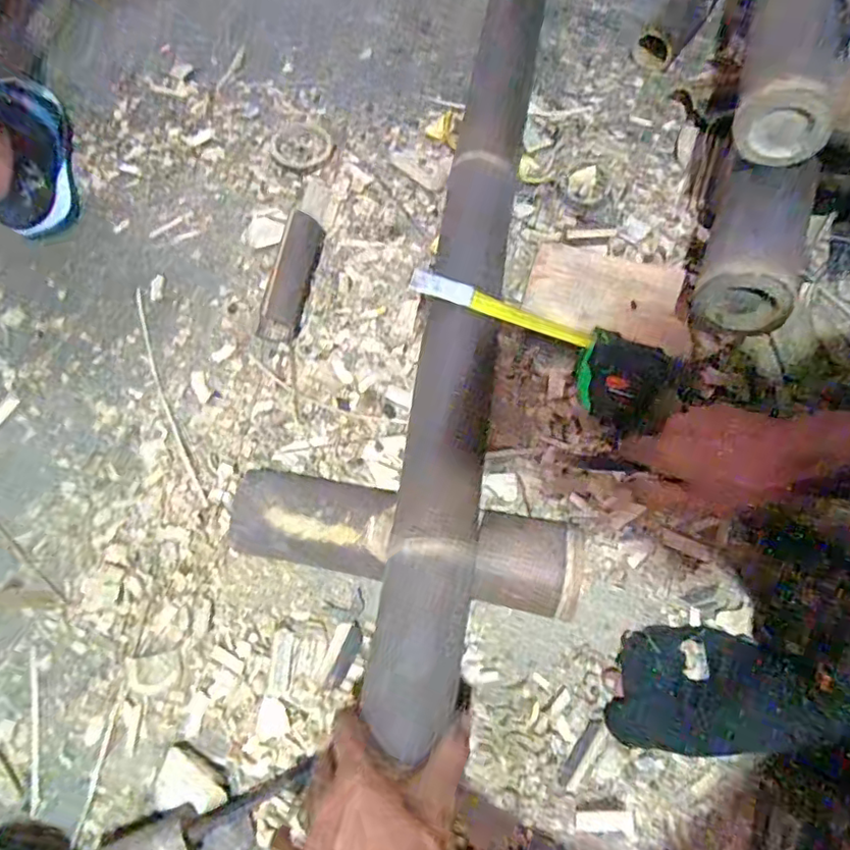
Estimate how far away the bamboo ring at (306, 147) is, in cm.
73.8
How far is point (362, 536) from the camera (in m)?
0.511
